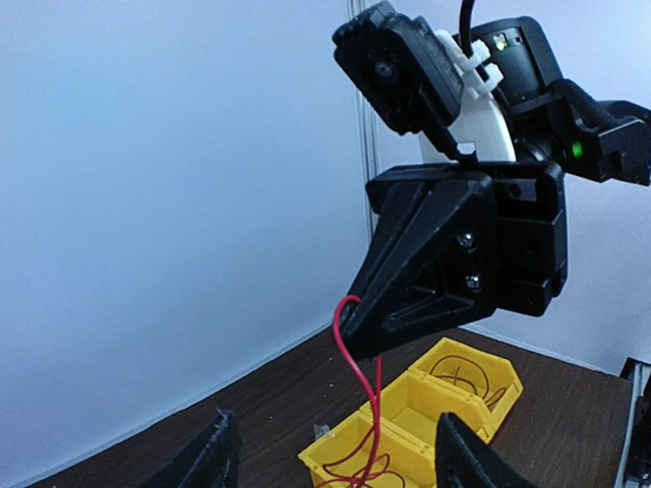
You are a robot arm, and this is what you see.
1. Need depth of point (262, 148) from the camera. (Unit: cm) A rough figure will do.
About 66cm.
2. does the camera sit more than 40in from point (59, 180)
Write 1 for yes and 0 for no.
0
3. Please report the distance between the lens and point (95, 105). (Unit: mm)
About 419mm from the camera.
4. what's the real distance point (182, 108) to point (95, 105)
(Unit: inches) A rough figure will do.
Best guess: 6in.
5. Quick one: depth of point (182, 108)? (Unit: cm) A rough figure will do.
The depth is 53cm.
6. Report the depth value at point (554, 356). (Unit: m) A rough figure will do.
Estimated at 0.65m.
